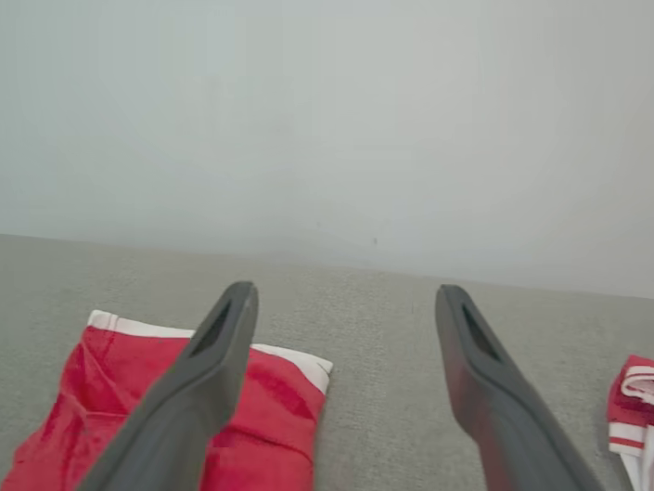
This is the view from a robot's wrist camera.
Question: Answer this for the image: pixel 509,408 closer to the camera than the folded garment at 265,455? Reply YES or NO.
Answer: YES.

